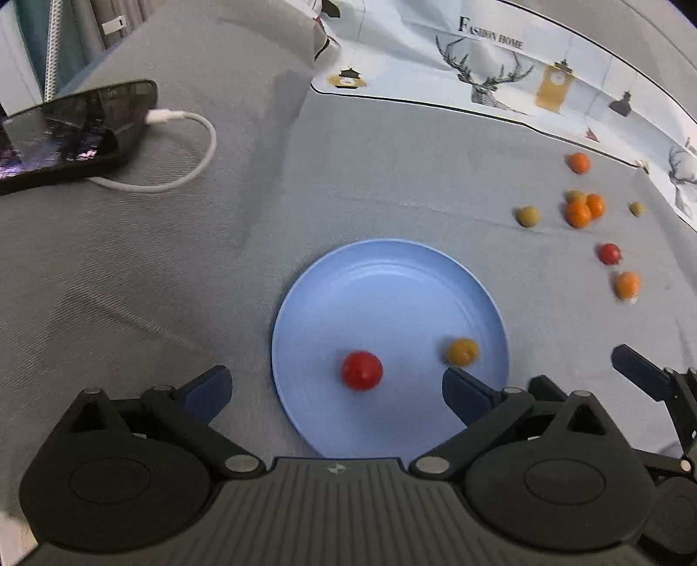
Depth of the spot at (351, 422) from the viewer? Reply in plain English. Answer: It's 23.6 cm away.
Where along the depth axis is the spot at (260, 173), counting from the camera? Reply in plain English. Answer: Approximately 26.7 cm.
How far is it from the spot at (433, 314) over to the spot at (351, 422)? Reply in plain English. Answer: Approximately 11.7 cm.
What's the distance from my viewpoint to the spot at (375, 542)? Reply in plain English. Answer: 4.0 cm.
